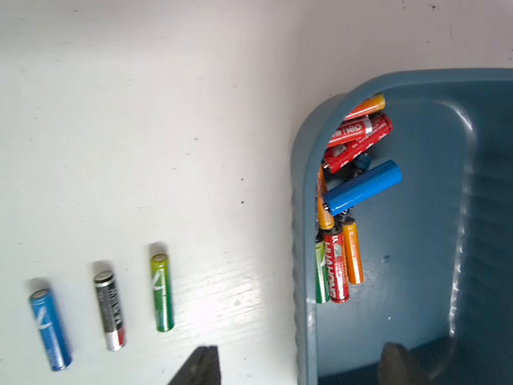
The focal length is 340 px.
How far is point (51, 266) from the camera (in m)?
0.180
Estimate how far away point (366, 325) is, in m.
0.252
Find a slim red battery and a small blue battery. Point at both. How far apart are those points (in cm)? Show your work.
Slim red battery: at (333, 234), depth ≈ 21.4 cm
Small blue battery: at (380, 178), depth ≈ 20.8 cm
Gap across the image ≈ 4.4 cm
Depth gap = 21.4 - 20.8 = 0.6 cm
Straight-line distance = √(gap across the image² + depth gap²) = √(4.4² + 0.6²) = 4.4 cm
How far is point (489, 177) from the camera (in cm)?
23.4
